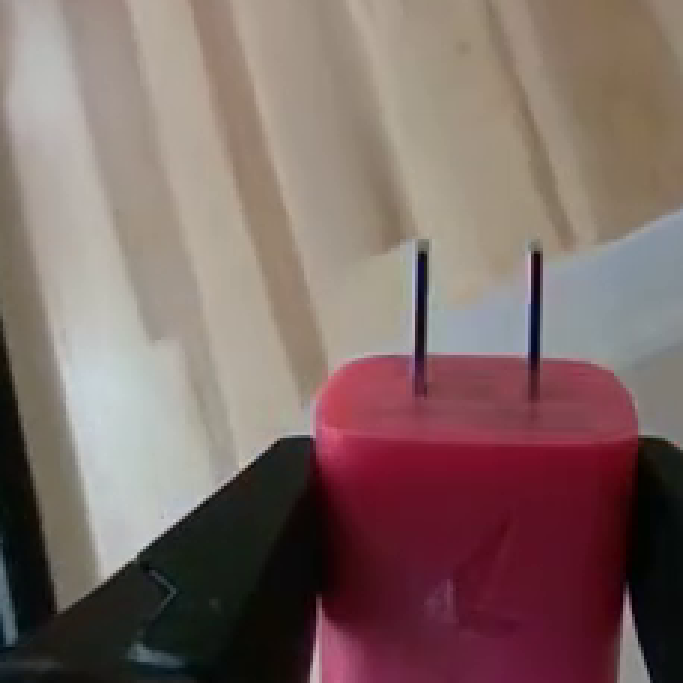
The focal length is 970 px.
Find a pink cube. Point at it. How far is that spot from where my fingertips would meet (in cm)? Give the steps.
Where the fingertips would meet: pixel (496, 493), depth ~ 11.0 cm
Pink cube: pixel (472, 562), depth ~ 9.3 cm
Forward = object depth - fingertip depth = 9.3 - 11.0 = -1.7 cm
Right of the fingertips ~ -0.4 cm
Down from the fingertips ~ 0.4 cm
Distance = sqrt(forward**2 + right**2 + down**2) = sqrt((-1.7)**2 + (-0.4)**2 + 0.4**2) = 1.8 cm
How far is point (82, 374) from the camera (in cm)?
36.7
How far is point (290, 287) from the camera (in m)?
0.325
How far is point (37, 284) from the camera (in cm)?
38.2
